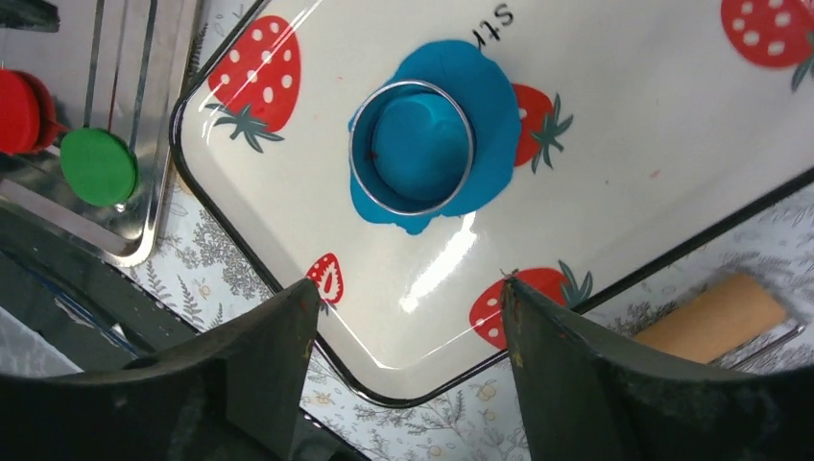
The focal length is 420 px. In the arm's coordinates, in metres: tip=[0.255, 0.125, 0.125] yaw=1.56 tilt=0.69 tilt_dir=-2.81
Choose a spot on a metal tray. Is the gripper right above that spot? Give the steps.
Metal tray: at (108, 64)
Spot straight below the gripper: (462, 221)
Offset right in the picture: about -0.266 m
Offset up in the picture: about 0.107 m
Picture right, in the arm's axes = (cos(yaw), sin(yaw)) = (cos(1.56), sin(1.56)) = (0.011, 1.000)
Picture up, in the arm's axes = (-sin(yaw), cos(yaw)) = (-1.000, 0.011)
Move = offset right * picture right + offset up * picture up = -0.266 * (0.011, 1.000) + 0.107 * (-1.000, 0.011) = (-0.110, -0.265) m
Goal = tip + move = (0.255, 0.125) + (-0.110, -0.265) = (0.145, -0.140) m
Distance to move = sqrt((-0.110)^2 + (-0.265)^2) = 0.287 m
Lined up (within 0.02 m)? 0.287 >= 0.02, so no
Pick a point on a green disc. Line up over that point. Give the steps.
Green disc: at (97, 160)
Spot straight below the gripper: (462, 221)
Offset right in the picture: about -0.287 m
Offset up in the picture: about 0.037 m
Picture right, in the arm's axes = (cos(yaw), sin(yaw)) = (cos(1.56), sin(1.56)) = (0.011, 1.000)
Picture up, in the arm's axes = (-sin(yaw), cos(yaw)) = (-1.000, 0.011)
Move = offset right * picture right + offset up * picture up = -0.287 * (0.011, 1.000) + 0.037 * (-1.000, 0.011) = (-0.040, -0.287) m
Goal = tip + move = (0.255, 0.125) + (-0.040, -0.287) = (0.215, -0.162) m
Distance to move = sqrt((-0.040)^2 + (-0.287)^2) = 0.290 m
Lined up before moving (within 0.02 m)? 0.290 >= 0.02, so no
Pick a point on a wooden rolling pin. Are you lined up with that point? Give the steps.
Wooden rolling pin: at (736, 311)
Spot straight below the gripper: (462, 221)
Offset right in the picture: about 0.147 m
Offset up in the picture: about -0.038 m
Picture right, in the arm's axes = (cos(yaw), sin(yaw)) = (cos(1.56), sin(1.56)) = (0.011, 1.000)
Picture up, in the arm's axes = (-sin(yaw), cos(yaw)) = (-1.000, 0.011)
Move = offset right * picture right + offset up * picture up = 0.147 * (0.011, 1.000) + (-0.038) * (-1.000, 0.011) = (0.040, 0.147) m
Goal = tip + move = (0.255, 0.125) + (0.040, 0.147) = (0.295, 0.272) m
Distance to move = sqrt(0.040^2 + 0.147^2) = 0.152 m
Lined up (within 0.02 m)? 0.152 >= 0.02, so no
